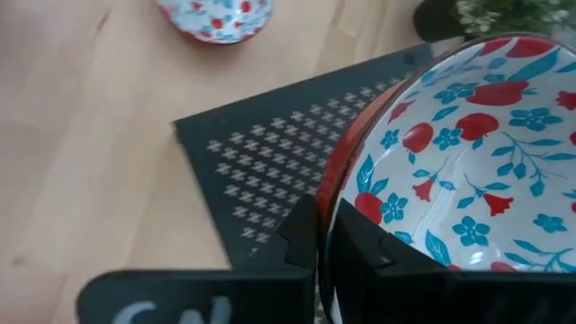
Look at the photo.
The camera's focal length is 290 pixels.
camera-to-point (x=265, y=152) minus camera-to-point (x=545, y=78)? Use a full sentence.
=> Point (x=265, y=152) sits deeper in the scene than point (x=545, y=78), by 9.5 centimeters.
Tell me which of the floral bowl located at (x=450, y=154) and point (x=248, y=244) sits nearer to the lens. Use a full sentence.
=> Comparing how far the floral bowl located at (x=450, y=154) and point (x=248, y=244) are from the camera, the nearer is the floral bowl located at (x=450, y=154).
Between point (x=223, y=213) and point (x=553, y=180), which is further from where the shot was taken? Use a full sentence.
=> Measured from the camera, the farther of point (x=553, y=180) and point (x=223, y=213) is point (x=223, y=213).
Compute the norm of the vector from point (x=344, y=40) to the floral bowl located at (x=450, y=154). Use a full sentence.
=> The actual distance between point (x=344, y=40) and the floral bowl located at (x=450, y=154) is close to 31.4 centimeters.
